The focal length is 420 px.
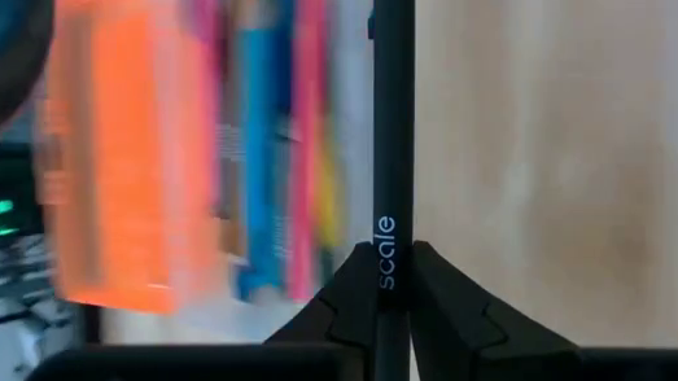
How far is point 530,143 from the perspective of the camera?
14.8cm

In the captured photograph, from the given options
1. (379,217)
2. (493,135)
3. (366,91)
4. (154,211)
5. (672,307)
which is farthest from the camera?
(154,211)

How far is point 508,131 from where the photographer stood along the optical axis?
5.99 inches

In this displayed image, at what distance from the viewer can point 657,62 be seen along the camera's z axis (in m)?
0.123

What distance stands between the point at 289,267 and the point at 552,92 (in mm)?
134

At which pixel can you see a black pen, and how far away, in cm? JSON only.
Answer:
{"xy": [390, 86], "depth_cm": 10.0}

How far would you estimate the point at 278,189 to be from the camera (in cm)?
20.3

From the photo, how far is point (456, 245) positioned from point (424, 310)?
8.9 cm

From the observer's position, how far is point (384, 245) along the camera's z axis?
99mm

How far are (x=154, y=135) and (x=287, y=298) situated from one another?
15.5cm

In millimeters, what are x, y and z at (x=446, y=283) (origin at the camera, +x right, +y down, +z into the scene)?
(21, 18, 81)

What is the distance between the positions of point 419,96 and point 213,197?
0.431 ft

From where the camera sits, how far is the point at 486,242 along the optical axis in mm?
160

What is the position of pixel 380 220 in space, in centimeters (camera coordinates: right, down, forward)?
(1.0, 0.7, 10.1)

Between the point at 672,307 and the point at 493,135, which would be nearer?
the point at 672,307

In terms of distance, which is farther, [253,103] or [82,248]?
[82,248]

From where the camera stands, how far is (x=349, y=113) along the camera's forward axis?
184 millimetres

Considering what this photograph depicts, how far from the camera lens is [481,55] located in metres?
0.157
